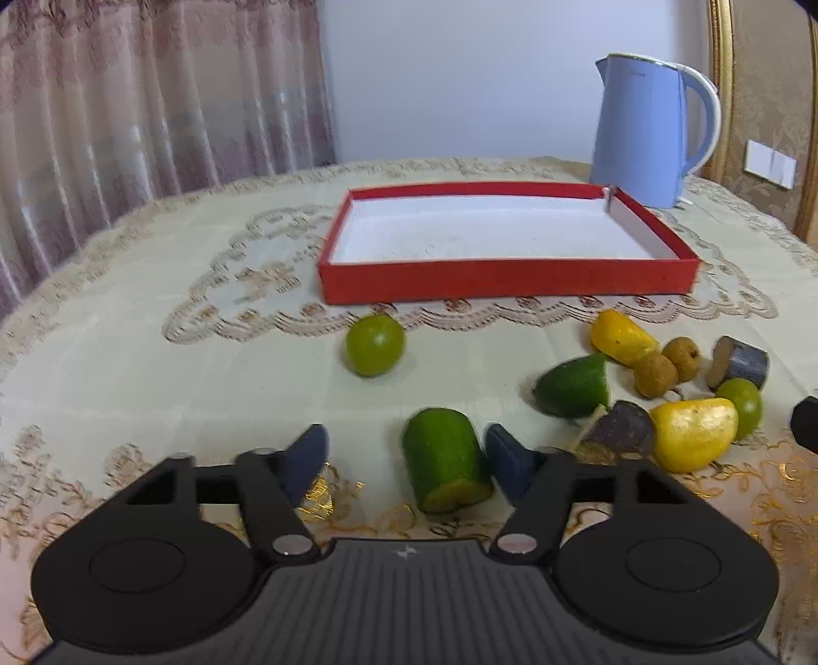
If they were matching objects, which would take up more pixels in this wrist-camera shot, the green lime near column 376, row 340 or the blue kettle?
the green lime
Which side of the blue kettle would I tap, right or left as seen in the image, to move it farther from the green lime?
left
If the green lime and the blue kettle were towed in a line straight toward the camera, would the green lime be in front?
yes
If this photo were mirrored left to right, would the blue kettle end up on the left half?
yes
